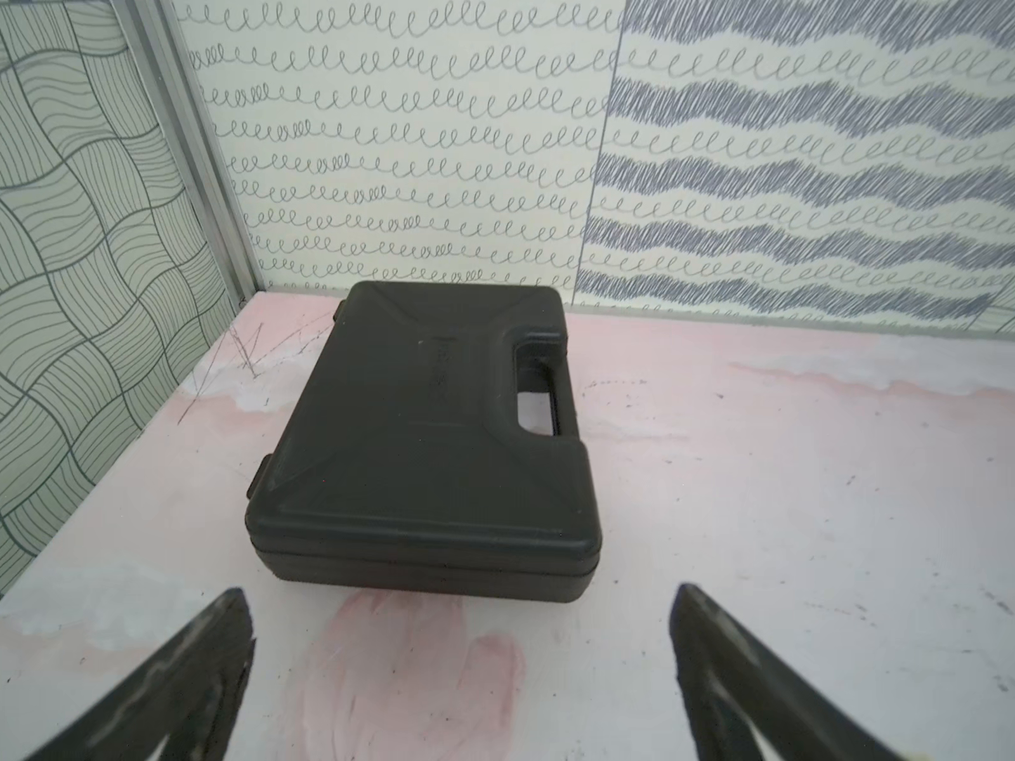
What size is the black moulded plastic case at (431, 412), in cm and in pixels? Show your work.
True span ≈ 22.2 cm
Endpoints: (419, 589), (441, 284)
Apparent span = √((441 − 419)² + (589 − 284)²) = 306 px
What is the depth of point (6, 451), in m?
0.290
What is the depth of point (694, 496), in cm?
29.6
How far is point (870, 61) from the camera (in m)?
0.331
